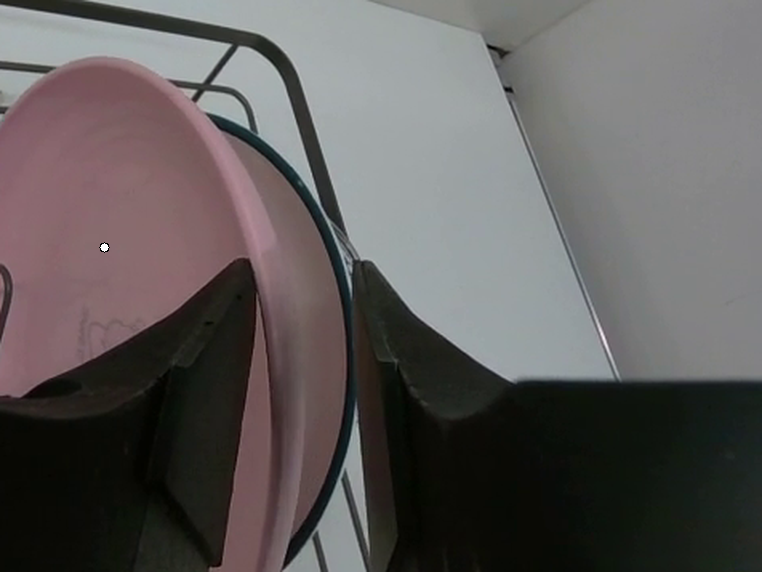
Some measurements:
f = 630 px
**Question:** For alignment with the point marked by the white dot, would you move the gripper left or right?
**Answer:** Hmm, left.

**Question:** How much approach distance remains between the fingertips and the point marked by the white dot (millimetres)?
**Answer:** About 42 mm.

